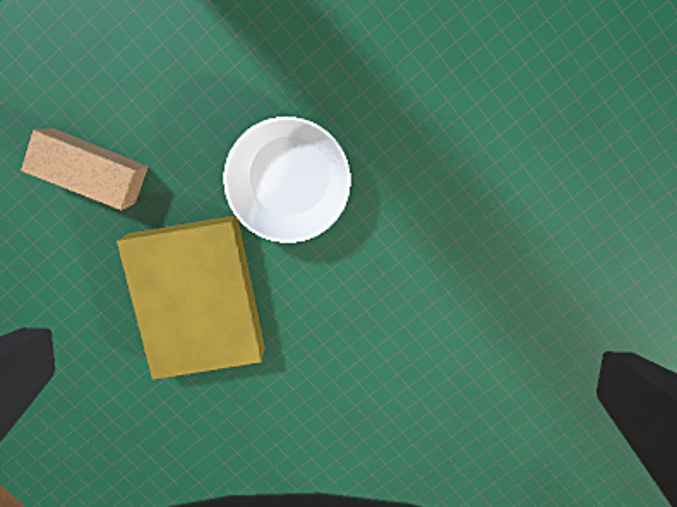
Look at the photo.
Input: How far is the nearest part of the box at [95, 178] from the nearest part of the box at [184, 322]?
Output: 2.3 cm
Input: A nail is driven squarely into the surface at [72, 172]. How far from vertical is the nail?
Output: 0 deg
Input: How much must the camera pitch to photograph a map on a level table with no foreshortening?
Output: 16 deg
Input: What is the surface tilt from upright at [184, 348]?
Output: 90 deg
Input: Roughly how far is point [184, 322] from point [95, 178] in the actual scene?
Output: 12.6 cm
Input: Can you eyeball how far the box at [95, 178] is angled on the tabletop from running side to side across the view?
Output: 23 deg
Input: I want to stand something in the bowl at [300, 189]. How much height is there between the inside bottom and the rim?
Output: 2.7 cm
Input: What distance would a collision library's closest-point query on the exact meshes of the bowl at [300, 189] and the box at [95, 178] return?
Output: 6.5 cm
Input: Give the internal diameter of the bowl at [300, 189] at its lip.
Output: 8.7 cm
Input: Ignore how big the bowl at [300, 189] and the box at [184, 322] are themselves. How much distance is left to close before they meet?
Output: 0.8 cm
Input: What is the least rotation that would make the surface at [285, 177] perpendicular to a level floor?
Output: 90 deg
